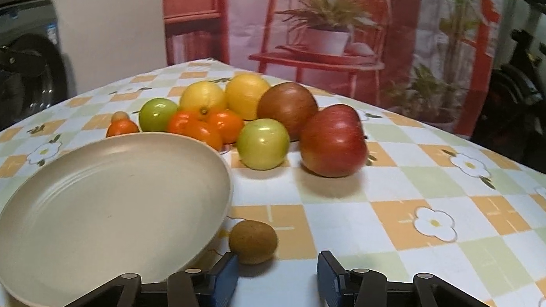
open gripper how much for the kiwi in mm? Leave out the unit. 29
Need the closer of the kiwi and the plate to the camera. kiwi
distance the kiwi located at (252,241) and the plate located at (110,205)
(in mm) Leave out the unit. 133
